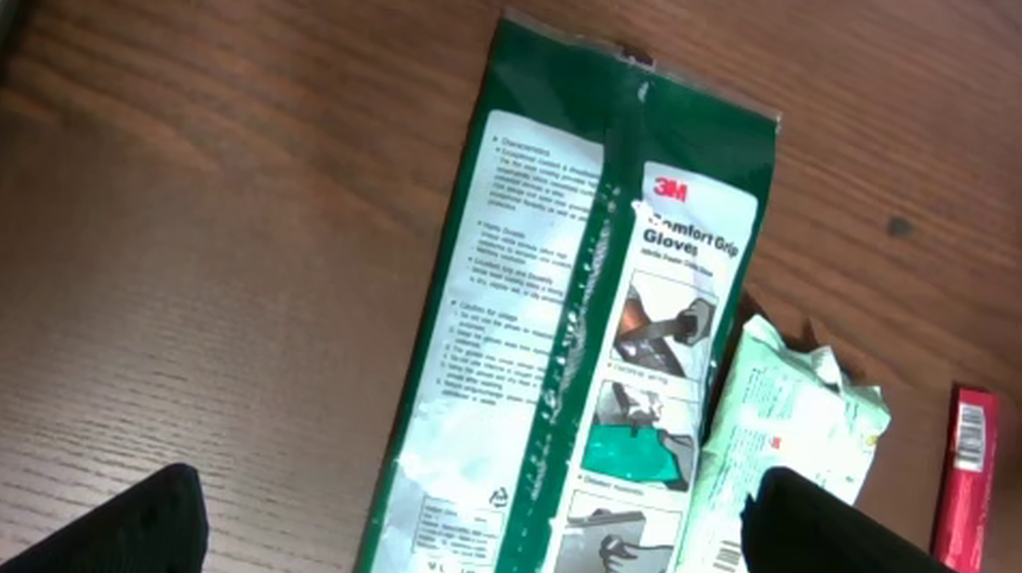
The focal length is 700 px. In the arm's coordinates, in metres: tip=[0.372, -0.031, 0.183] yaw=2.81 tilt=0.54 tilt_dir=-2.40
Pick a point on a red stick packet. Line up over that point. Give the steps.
Red stick packet: at (969, 464)
Going straight down, the gripper lands at: (334, 348)
Gap right in the picture ≈ 0.322 m
Gap up in the picture ≈ -0.065 m
Picture right, in the arm's axes = (cos(yaw), sin(yaw)) = (cos(2.81), sin(2.81)) = (-0.946, 0.326)
Picture up, in the arm's axes = (-sin(yaw), cos(yaw)) = (-0.326, -0.946)
Move = gap right × picture right + gap up × picture up = 0.322 × (-0.946, 0.326) + (-0.065) × (-0.326, -0.946) = (-0.283, 0.166) m
Goal = tip + move = (0.372, -0.031) + (-0.283, 0.166) = (0.089, 0.135) m
Length of the move = √((-0.283)² + 0.166²) = 0.328 m
Already lined up (within 0.02 m)? 0.328 ≥ 0.02, so no
